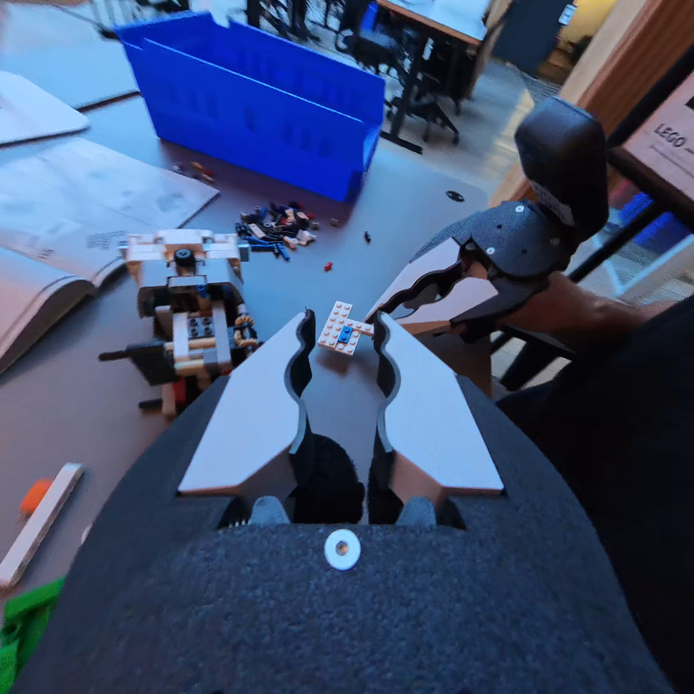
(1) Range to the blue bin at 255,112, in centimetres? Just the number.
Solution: 34.2
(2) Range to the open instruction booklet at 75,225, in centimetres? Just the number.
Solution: 26.9
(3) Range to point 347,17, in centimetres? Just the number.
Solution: 233.7
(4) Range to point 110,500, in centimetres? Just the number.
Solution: 6.1
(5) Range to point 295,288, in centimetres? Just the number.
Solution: 30.0
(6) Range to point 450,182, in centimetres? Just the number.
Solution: 54.1
